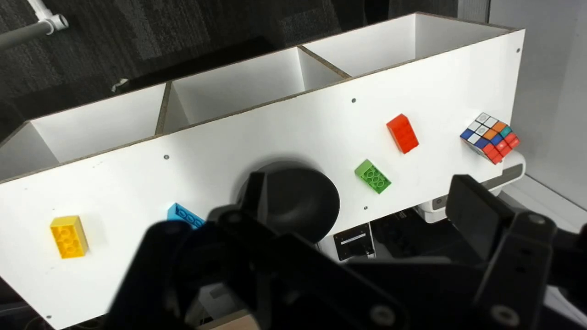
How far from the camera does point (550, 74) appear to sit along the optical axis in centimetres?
86.6

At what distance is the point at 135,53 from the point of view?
1074 mm

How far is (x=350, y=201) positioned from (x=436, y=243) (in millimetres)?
968

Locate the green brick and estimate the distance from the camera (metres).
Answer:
[373, 177], 0.621 metres

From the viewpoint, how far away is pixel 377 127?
576 millimetres

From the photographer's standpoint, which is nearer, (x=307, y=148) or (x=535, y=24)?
(x=307, y=148)

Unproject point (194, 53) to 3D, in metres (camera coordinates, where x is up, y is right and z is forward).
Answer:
(0.372, -0.334, 1.116)

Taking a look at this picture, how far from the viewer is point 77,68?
105.5cm

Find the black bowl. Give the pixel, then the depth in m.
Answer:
(318, 192), 0.545 m

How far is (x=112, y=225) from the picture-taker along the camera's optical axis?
1.692ft

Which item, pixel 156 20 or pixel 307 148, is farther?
pixel 156 20

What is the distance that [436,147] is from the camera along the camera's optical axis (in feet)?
2.096

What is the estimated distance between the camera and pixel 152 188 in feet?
1.657

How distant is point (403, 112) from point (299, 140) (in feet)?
0.617

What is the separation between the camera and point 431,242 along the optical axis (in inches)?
56.99

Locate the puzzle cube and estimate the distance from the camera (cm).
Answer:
(490, 137), 59.2 cm

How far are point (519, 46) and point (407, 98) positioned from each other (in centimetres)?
22.1

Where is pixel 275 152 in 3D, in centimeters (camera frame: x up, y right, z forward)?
(2.2, -3.1, 53.7)

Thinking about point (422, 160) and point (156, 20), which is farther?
point (156, 20)

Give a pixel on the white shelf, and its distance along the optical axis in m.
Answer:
(274, 129), 0.521 m

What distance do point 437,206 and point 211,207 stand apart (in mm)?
1015

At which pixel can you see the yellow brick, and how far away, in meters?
(69,236), 0.490 meters
